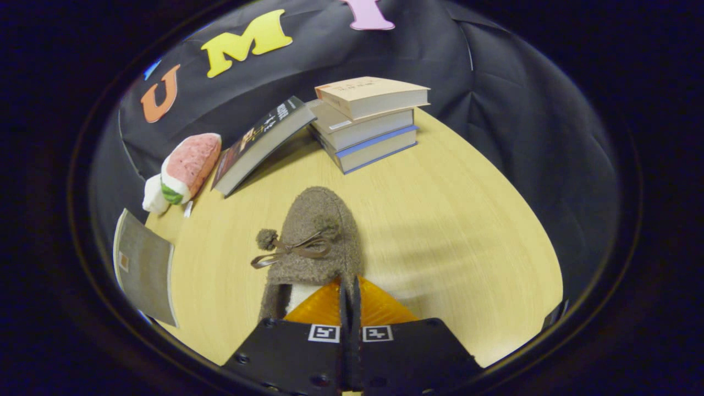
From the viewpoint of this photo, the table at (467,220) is 19.3 centimeters away.
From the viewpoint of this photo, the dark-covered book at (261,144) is 26.6 centimeters away.
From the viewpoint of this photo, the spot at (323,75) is 44.7 centimeters away.
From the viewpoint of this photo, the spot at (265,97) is 46.2 centimeters away.
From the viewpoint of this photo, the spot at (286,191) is 27.6 centimeters away.
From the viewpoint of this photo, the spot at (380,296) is 10.8 centimeters away.
